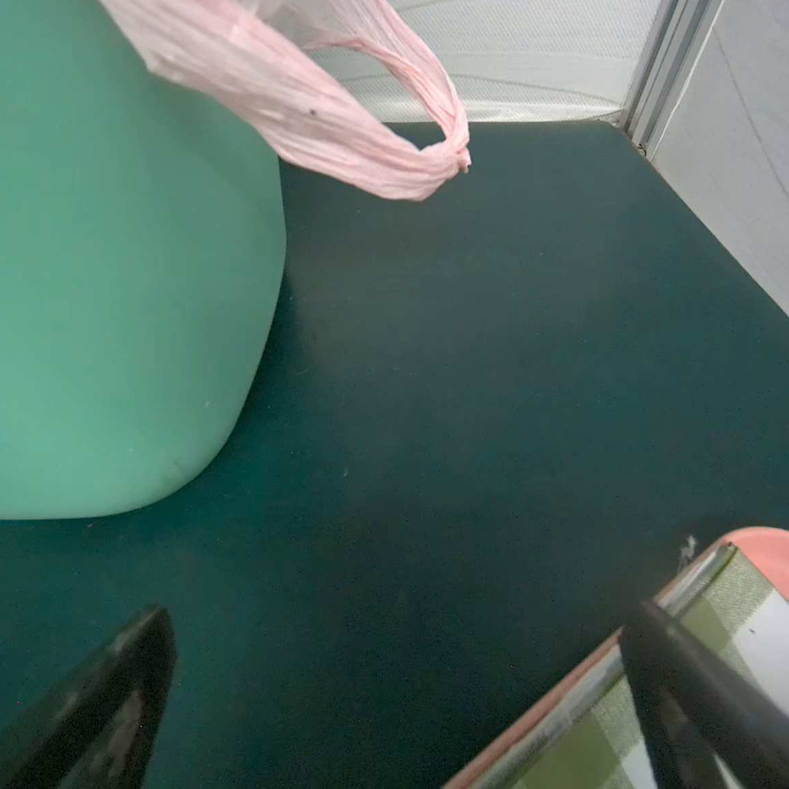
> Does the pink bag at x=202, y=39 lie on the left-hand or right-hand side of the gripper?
I'd say left.
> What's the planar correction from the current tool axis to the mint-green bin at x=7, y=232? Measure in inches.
Aligning the claw with the mint-green bin at x=7, y=232 in the gripper's own frame takes 3.1 in to the left and 2.7 in up.
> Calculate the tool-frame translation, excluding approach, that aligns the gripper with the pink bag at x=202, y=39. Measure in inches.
To line the gripper up with the pink bag at x=202, y=39 in its own frame, it should move 1.4 in to the left and 4.0 in up.
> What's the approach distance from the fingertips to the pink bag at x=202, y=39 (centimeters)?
Looks like 3.7 cm.
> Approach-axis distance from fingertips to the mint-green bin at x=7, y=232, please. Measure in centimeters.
3.1 cm from the fingertips.
